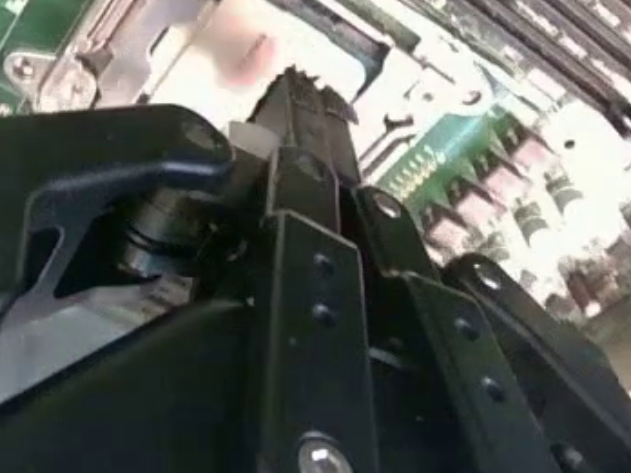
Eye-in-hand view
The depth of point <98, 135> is 96 mm.
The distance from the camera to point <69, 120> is 95 mm.
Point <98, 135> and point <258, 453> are 52 mm apart.
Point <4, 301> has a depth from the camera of 68 mm.
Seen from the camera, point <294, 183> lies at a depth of 118 mm.
